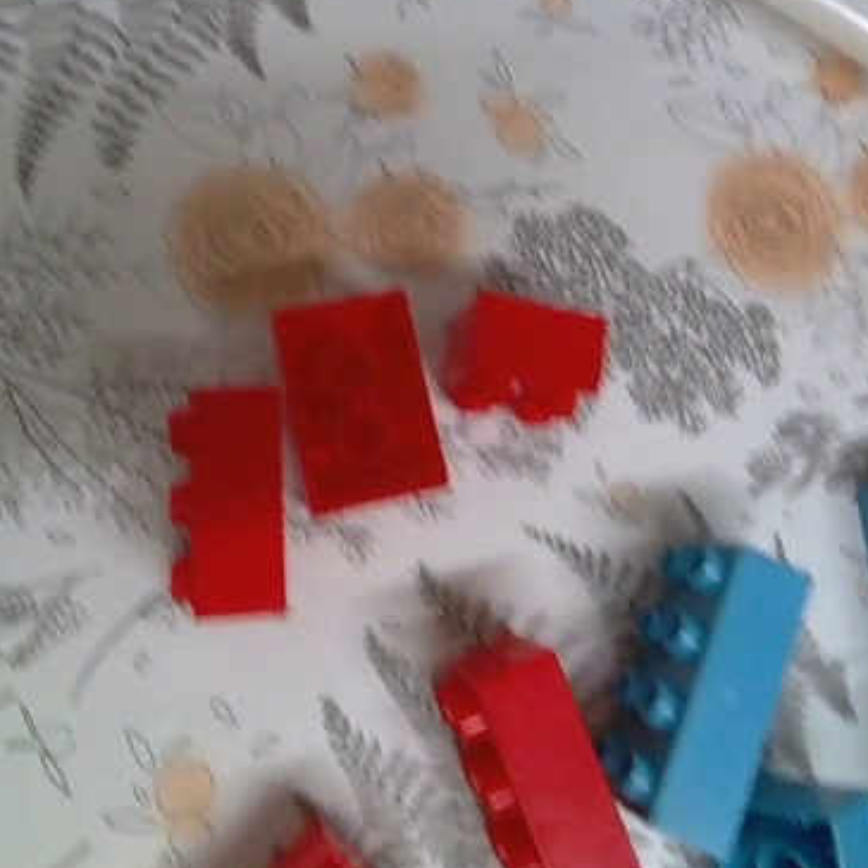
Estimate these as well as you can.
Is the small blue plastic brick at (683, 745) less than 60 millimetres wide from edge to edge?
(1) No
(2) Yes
(2)
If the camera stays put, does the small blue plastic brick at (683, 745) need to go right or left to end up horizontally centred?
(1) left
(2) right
(1)
